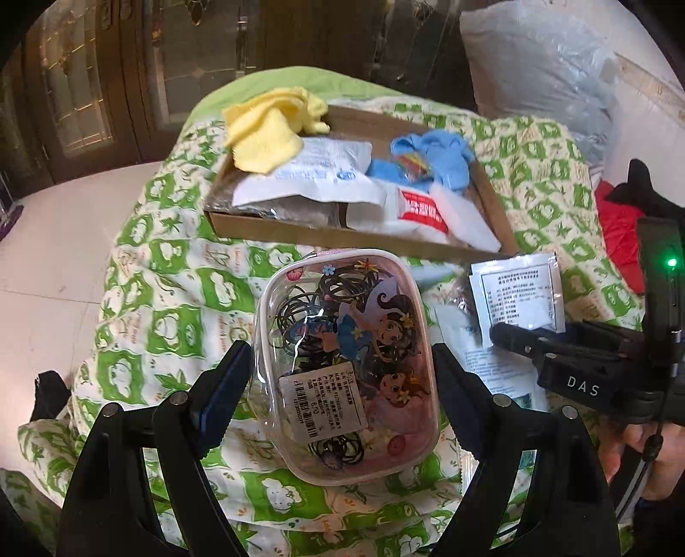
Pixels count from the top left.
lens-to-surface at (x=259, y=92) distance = 33.6 centimeters
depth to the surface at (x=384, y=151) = 31.6 centimeters
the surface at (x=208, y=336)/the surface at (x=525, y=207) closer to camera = The surface at (x=208, y=336)
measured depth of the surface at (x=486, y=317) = 18.5 centimeters
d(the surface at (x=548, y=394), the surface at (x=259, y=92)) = 56.0 centimeters
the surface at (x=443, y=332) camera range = 20.5 centimeters
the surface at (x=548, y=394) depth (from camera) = 18.0 centimeters
